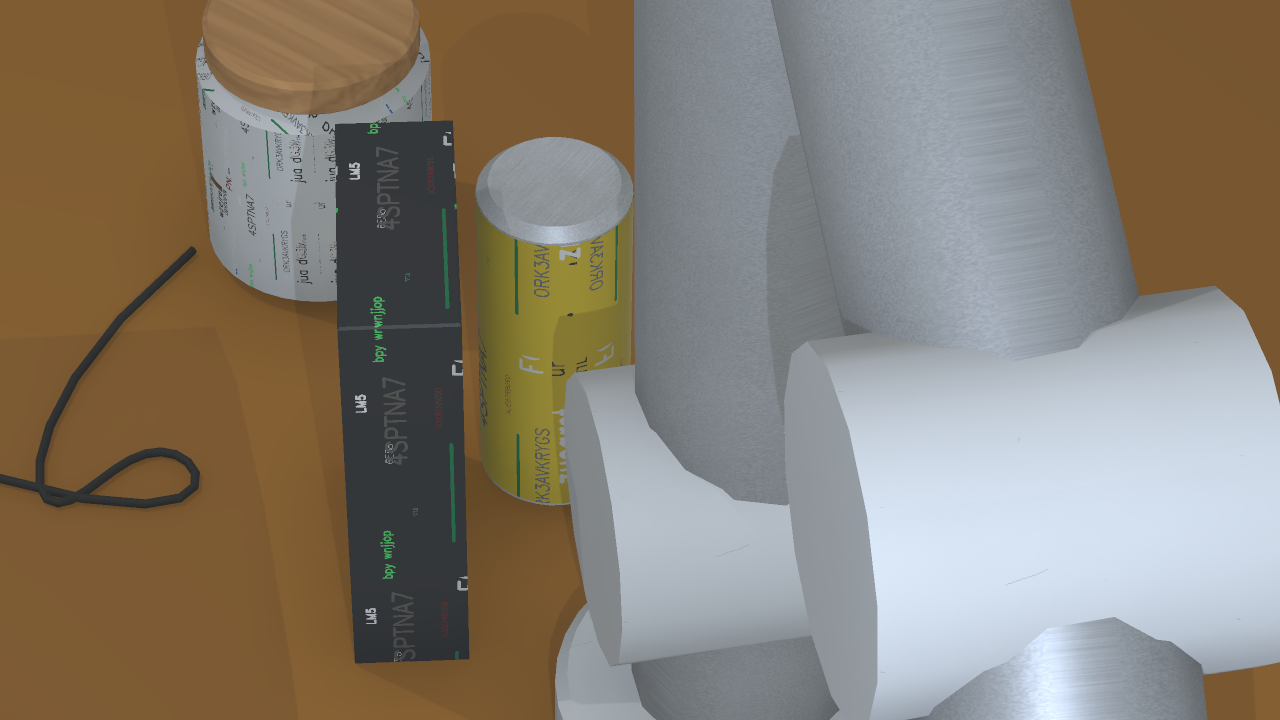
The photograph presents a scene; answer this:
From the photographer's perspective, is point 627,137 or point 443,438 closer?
point 443,438

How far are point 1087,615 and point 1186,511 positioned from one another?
0.033 metres

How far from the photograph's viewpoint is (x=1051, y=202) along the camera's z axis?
3.129 feet

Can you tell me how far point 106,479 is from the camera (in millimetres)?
1442

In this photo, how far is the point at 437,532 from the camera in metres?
1.340

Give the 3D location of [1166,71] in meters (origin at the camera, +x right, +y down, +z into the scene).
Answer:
(0.209, -0.115, 1.612)

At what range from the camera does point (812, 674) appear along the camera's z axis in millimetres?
1295

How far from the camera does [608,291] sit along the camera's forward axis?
137.0 cm

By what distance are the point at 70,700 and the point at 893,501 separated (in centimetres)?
52.2

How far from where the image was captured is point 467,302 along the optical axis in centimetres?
151.2

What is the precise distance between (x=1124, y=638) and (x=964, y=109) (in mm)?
129

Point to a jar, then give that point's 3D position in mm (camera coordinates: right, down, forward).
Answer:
(288, 121), at (-125, -85, 1445)

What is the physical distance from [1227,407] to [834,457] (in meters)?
0.091

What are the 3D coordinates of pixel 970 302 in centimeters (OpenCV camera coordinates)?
(7.7, -1.3, 94.7)

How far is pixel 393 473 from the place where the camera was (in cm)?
131.9

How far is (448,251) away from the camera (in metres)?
1.298

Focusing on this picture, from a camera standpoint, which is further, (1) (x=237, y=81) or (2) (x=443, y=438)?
(1) (x=237, y=81)

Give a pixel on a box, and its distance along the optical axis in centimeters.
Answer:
[402,389], 129.2 centimeters

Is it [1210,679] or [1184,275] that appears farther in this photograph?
[1184,275]
